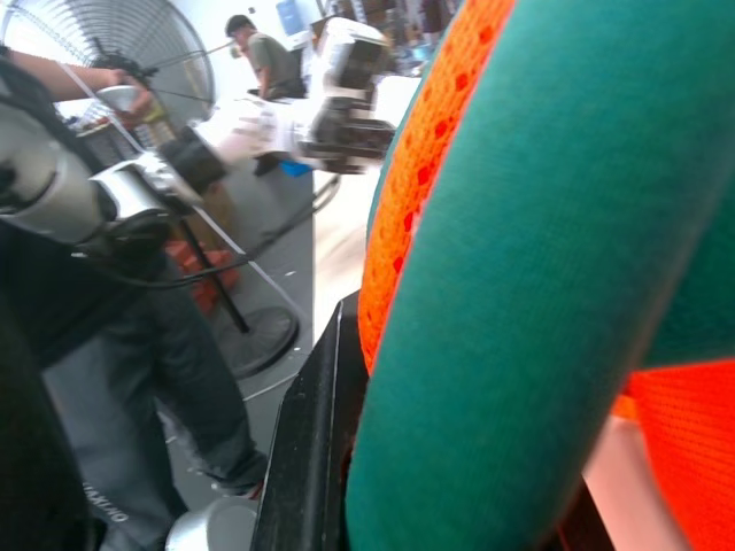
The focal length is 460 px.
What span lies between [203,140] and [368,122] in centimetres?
14.6

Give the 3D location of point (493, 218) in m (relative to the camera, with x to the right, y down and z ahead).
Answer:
(0.015, -0.006, 0.051)

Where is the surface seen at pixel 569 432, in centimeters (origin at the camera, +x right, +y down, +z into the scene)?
(2.4, 1.8, 5.2)

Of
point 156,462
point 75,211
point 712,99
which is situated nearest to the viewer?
point 712,99

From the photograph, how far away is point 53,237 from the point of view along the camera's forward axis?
0.351 meters

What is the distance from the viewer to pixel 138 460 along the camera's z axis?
695 mm

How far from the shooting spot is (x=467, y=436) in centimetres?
5.2

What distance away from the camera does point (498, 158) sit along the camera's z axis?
2.03 inches

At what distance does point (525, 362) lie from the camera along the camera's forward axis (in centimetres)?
5.0

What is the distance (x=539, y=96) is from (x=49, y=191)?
0.366 meters

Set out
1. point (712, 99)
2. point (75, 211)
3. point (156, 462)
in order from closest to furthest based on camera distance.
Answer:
point (712, 99), point (75, 211), point (156, 462)

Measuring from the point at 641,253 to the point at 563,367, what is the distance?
0.015 metres

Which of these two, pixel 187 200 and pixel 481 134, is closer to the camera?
pixel 481 134

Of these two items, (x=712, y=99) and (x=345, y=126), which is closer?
(x=712, y=99)

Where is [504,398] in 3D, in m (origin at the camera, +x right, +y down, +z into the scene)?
(0.016, 0.014, 0.051)

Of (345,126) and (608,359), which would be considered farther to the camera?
(345,126)

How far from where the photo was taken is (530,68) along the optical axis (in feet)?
0.167

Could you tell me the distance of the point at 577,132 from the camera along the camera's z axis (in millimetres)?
49

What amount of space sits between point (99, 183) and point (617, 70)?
1.294ft

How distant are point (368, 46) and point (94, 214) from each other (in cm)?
25.1

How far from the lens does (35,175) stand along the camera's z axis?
0.311 m

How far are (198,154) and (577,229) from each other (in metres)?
0.397

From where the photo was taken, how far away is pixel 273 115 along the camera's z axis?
1.314ft
